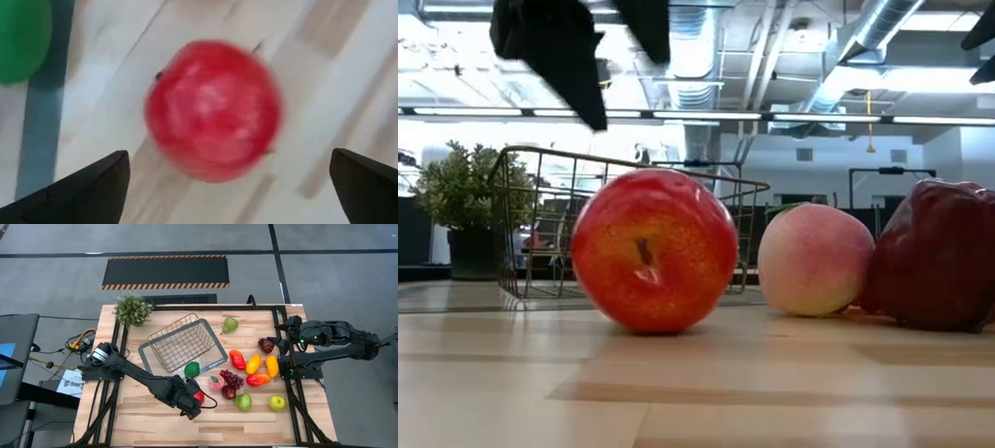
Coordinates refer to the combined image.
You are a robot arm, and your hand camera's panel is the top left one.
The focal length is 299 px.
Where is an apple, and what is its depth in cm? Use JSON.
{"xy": [212, 110], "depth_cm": 14.2}
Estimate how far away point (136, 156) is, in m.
0.216
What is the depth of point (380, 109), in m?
0.233
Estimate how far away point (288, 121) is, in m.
0.226
